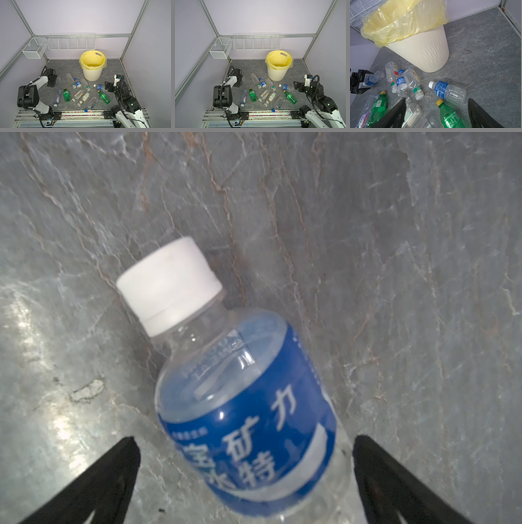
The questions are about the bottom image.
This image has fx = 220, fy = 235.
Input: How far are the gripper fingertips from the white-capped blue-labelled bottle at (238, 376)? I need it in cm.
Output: About 4.4 cm straight-line.
